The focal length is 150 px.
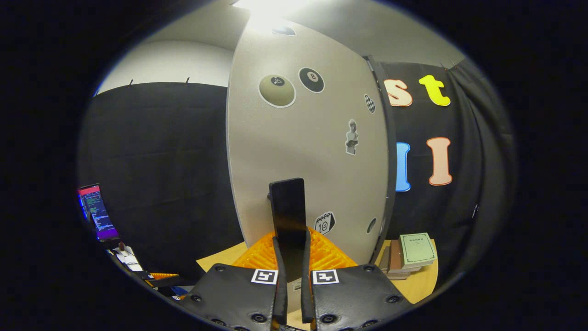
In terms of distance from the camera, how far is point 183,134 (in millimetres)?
799

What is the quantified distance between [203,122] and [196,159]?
332 mm

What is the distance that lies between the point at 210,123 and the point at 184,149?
0.311 metres

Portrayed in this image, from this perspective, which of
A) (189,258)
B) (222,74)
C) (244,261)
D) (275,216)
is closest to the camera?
(244,261)

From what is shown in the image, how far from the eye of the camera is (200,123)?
904 mm

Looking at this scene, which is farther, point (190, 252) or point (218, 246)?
point (218, 246)

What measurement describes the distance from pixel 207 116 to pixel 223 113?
6.17 inches

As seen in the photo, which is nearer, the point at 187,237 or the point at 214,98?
the point at 187,237

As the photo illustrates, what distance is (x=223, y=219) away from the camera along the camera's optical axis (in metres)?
1.022

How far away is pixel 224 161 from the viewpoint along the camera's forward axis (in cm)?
106.6

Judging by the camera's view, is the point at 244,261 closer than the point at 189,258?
Yes

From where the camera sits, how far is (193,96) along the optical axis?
81.5cm

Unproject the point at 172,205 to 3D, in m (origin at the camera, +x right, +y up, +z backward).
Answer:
(-0.841, -0.285, -0.726)

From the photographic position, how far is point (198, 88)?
0.835 m

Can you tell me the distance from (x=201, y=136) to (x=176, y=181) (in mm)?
416

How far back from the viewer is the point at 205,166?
946 millimetres

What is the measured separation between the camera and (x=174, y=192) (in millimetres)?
749

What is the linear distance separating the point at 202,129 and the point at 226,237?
3.290 feet

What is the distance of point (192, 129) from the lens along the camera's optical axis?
33.51 inches

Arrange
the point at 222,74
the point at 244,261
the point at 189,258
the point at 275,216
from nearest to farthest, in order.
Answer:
the point at 244,261, the point at 275,216, the point at 189,258, the point at 222,74

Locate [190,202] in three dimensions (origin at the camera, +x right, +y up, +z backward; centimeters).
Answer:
(-74.4, -27.0, -83.9)

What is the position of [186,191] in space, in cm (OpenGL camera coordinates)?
(-76.3, -18.1, -82.0)

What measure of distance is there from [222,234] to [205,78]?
155.1 cm
